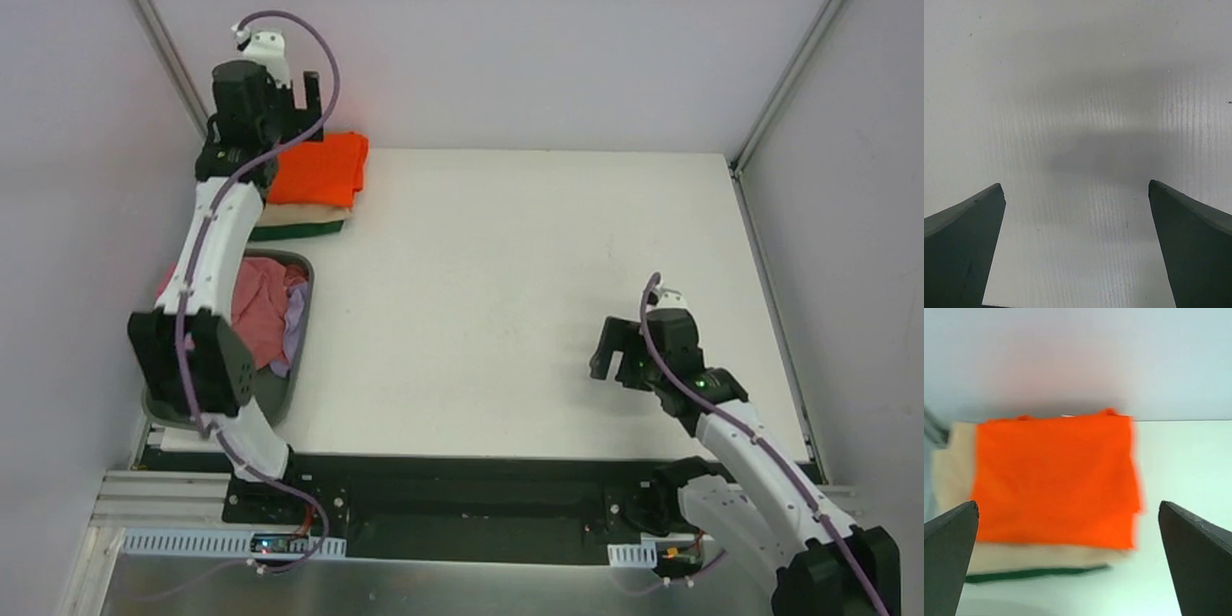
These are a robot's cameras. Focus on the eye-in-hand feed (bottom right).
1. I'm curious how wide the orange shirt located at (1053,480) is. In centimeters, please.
22.7
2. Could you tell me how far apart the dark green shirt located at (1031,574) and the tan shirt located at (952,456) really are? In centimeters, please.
21.7
